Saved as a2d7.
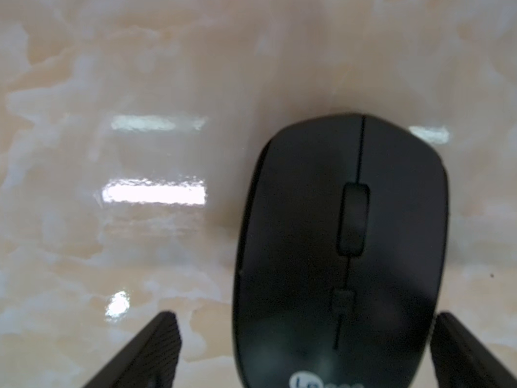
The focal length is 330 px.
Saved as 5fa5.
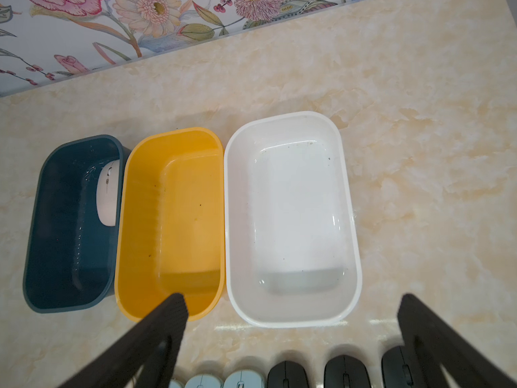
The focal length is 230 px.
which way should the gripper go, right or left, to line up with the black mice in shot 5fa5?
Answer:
right
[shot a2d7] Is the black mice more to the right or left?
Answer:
right
